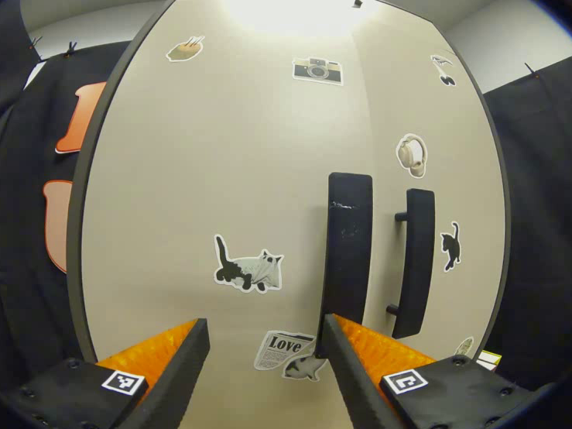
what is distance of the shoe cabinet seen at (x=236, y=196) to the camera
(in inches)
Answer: 7.5 in
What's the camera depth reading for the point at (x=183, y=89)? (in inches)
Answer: 7.7 in
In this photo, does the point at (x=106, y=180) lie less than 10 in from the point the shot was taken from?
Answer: yes
